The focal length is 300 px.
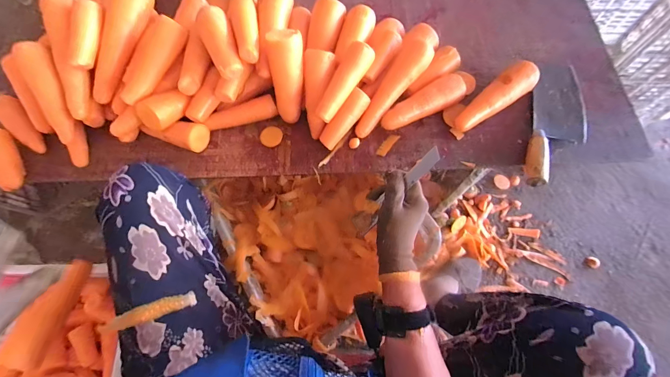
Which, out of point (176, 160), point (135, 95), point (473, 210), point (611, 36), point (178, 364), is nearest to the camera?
point (178, 364)

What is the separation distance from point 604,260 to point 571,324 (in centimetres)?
56.6

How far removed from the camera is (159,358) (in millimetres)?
383

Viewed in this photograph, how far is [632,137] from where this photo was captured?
0.496 metres

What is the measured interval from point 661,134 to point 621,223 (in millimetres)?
313

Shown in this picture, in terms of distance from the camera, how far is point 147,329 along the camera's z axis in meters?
0.383

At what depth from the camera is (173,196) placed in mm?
431

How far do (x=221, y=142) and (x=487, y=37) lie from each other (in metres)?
0.569

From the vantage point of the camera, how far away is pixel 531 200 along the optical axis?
2.703ft

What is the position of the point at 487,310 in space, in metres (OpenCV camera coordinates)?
(0.228, 0.183, 0.446)

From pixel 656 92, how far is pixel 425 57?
2.235 ft

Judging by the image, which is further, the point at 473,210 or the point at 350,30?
the point at 473,210

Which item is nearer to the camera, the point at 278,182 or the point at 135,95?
the point at 135,95

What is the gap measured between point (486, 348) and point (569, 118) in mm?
409

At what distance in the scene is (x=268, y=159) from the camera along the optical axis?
1.772ft

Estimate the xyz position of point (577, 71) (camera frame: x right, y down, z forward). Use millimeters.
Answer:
(451, -217, 554)

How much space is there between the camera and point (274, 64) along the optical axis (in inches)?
19.10

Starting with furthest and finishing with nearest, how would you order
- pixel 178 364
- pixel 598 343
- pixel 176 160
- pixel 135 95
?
pixel 176 160
pixel 135 95
pixel 178 364
pixel 598 343

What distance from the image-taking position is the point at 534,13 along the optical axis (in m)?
0.611

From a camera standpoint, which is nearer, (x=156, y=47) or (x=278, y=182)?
(x=156, y=47)

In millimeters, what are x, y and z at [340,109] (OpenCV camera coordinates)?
(10, -135, 513)

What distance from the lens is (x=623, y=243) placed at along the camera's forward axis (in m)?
0.768

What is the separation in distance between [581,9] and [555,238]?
1.746ft
